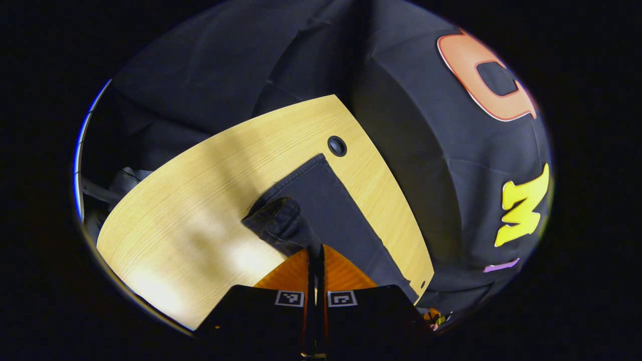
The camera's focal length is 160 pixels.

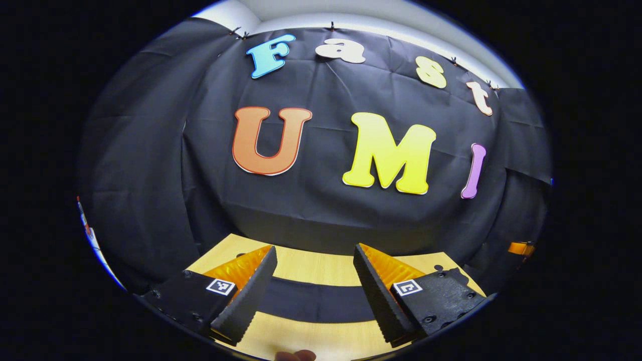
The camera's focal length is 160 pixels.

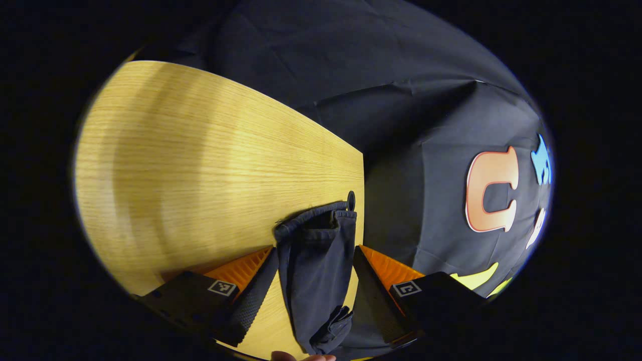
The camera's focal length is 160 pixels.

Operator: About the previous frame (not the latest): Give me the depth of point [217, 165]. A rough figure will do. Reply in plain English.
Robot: Roughly 58 cm from the viewpoint.
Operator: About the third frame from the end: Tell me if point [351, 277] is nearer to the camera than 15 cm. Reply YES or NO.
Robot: YES
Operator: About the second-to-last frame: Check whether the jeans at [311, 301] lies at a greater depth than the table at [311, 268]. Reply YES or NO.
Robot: NO
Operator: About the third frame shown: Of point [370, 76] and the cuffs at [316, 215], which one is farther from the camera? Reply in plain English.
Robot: I'd go with point [370, 76].
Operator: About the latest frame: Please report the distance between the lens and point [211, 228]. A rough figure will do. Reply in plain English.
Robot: That's 9 cm.
